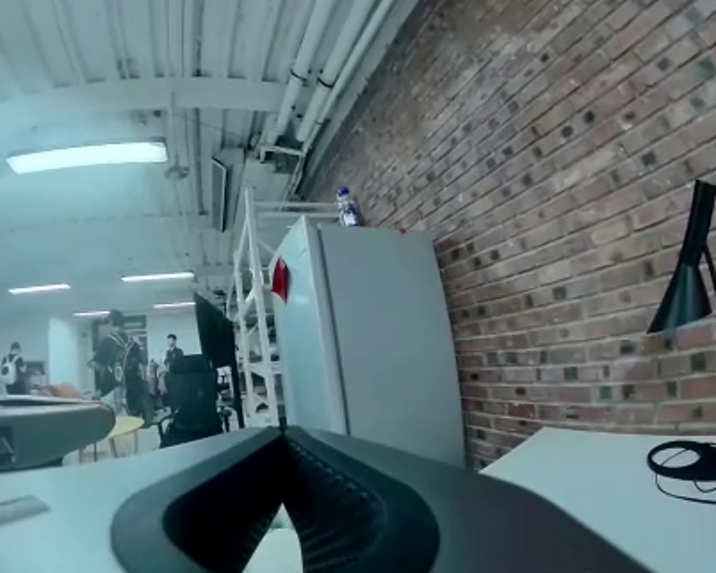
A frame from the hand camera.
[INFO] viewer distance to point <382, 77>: 48.9 inches
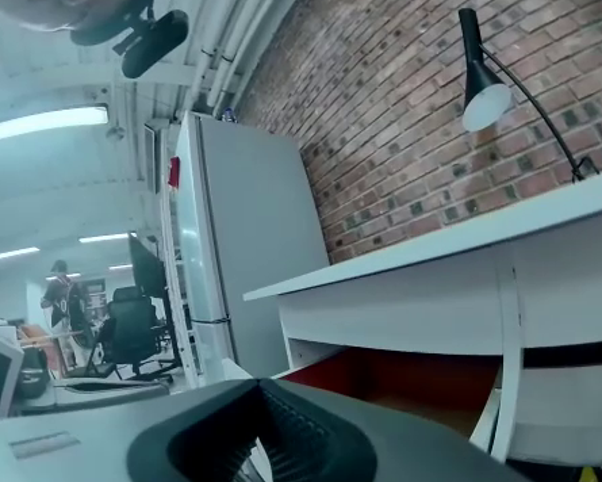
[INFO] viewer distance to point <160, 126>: 67.0 inches
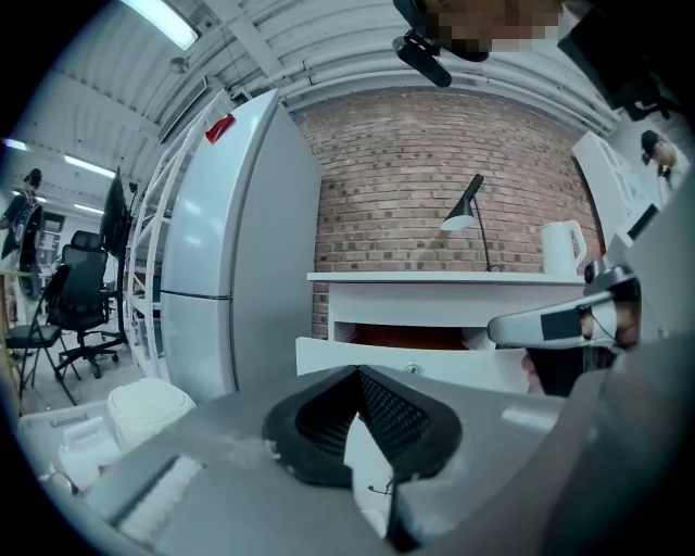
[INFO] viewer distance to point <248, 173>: 15.3 inches
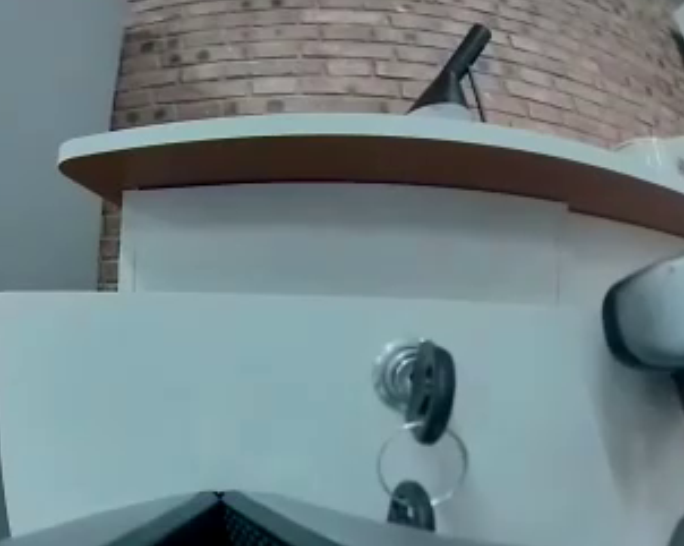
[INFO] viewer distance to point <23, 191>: 14.3 inches
